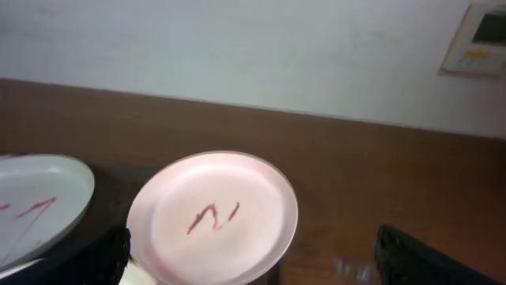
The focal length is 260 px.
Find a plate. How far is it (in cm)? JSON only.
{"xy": [213, 214], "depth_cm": 30.7}
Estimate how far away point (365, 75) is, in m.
0.570
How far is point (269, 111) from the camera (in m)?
0.625
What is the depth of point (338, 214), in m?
0.344
